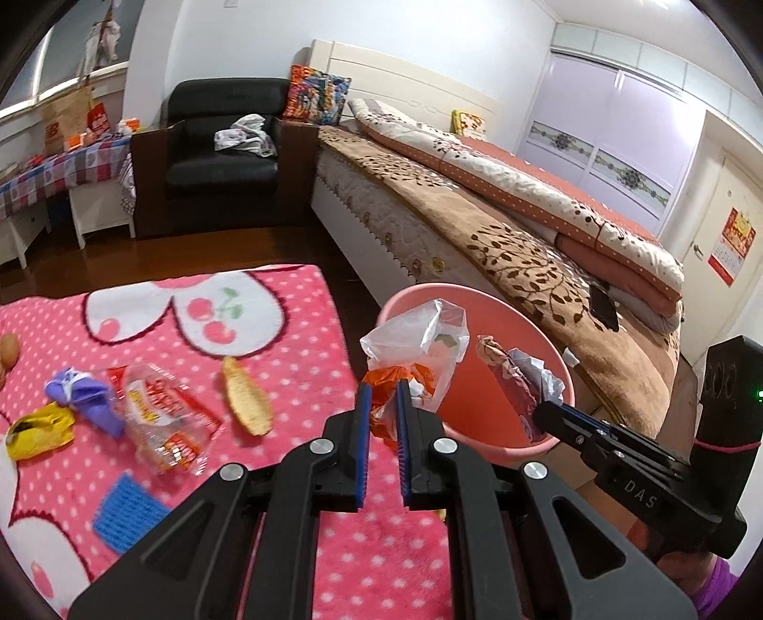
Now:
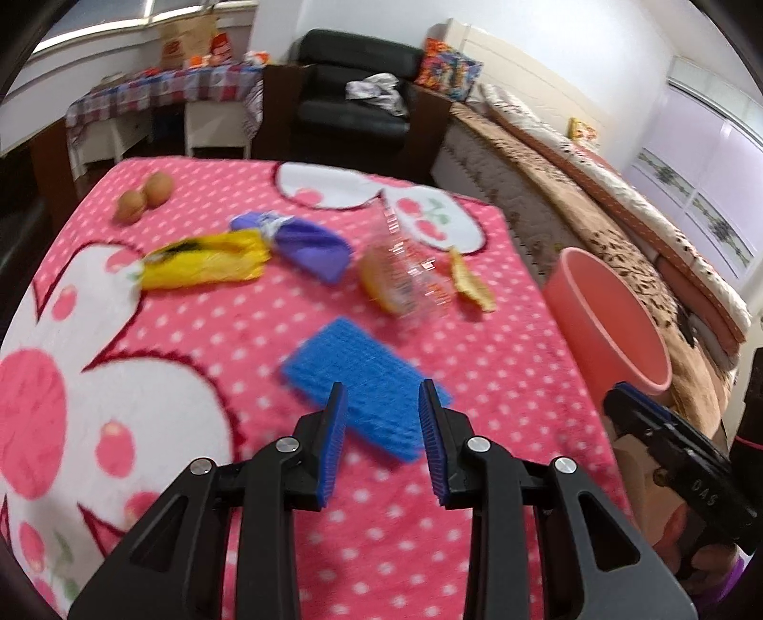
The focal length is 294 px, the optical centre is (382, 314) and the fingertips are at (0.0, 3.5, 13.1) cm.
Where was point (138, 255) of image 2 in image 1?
[8, 424]
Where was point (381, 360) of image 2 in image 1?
[152, 515]
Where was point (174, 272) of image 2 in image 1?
[21, 449]
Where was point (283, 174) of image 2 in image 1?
[90, 308]
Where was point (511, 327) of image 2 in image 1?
[303, 438]
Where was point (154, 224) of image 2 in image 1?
[13, 388]
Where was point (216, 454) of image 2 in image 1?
out of view
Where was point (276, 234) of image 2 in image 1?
[71, 399]
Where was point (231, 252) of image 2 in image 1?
[44, 428]
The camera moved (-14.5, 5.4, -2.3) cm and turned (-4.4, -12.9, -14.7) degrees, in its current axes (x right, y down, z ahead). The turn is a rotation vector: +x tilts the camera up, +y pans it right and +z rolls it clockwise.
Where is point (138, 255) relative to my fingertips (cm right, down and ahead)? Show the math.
Same point in image 1: (8, 424)
Lens distortion: too large to triangulate
Depth by eye ≈ 17.6 cm
Right of the camera ≈ -20.1 cm
Down from the camera ≈ -4.8 cm
Offset = (right, down, depth) − fingertips = (-20.1, -4.8, 17.6) − (0.0, 3.5, 13.1) = (-20.1, -8.3, 4.5) cm
If I closed now, would that point be between the fingertips? no
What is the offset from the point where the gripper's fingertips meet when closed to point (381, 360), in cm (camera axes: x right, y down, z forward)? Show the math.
Same point in image 1: (152, 515)
Lens distortion: too large to triangulate
Depth by eye ≈ 17.3 cm
Right of the camera = (x − centre x) × depth ÷ focal length = (381 − 382) × 17.3 ÷ 294 = -0.1 cm
Down from the camera = (y − centre y) × depth ÷ focal length = (360 − 314) × 17.3 ÷ 294 = 2.7 cm
Offset = (right, down, depth) − fingertips = (-0.1, 2.7, 17.3) − (0.0, 3.5, 13.1) = (-0.1, -0.8, 4.2) cm
If I closed now, would that point be between the fingertips? no
